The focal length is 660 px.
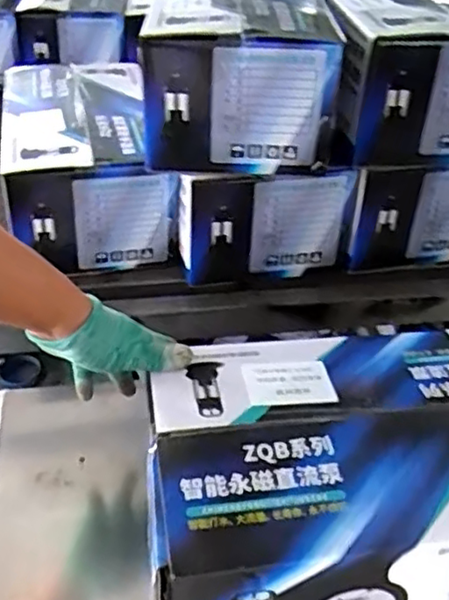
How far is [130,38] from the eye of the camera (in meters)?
1.374

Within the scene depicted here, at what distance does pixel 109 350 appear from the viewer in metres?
0.599

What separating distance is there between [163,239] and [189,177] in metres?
0.137

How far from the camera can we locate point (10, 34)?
4.462 ft

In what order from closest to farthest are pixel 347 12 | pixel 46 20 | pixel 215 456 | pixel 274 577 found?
pixel 274 577, pixel 215 456, pixel 347 12, pixel 46 20

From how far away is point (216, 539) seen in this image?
0.496m

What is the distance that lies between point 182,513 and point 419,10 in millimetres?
686

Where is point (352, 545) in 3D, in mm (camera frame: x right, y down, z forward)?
(96, 182, 502)

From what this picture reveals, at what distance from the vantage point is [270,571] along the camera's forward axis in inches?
19.14

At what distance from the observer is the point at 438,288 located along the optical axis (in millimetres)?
967

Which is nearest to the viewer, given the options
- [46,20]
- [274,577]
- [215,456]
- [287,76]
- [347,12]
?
[274,577]

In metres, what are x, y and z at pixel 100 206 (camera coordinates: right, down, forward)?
(-0.167, -0.125, 0.877)

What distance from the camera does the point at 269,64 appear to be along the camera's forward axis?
73.7cm

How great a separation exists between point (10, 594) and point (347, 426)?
13.75 inches

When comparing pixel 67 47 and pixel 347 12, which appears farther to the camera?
pixel 67 47

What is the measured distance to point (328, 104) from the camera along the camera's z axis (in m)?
0.780

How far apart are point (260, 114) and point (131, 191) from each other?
0.205m

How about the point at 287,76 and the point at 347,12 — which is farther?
the point at 347,12

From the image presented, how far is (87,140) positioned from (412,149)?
43.7 centimetres

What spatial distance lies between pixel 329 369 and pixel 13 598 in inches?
14.33

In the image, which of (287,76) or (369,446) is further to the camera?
(287,76)

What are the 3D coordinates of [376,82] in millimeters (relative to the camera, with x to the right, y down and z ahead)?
(190, -272, 818)

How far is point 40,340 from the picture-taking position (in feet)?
1.949
